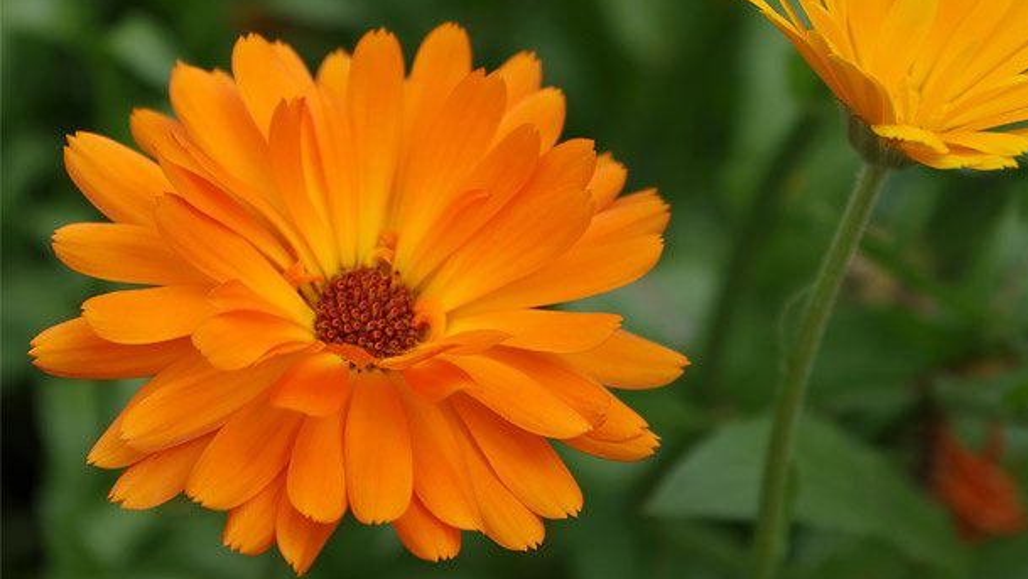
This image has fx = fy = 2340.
### How far from the camera would you say the dark green leaf near <821, 487> is? A rough figure will do.
around 12 inches

### what is distance of the green stem near <797, 387> to the camera
A rough figure will do.
around 9 inches

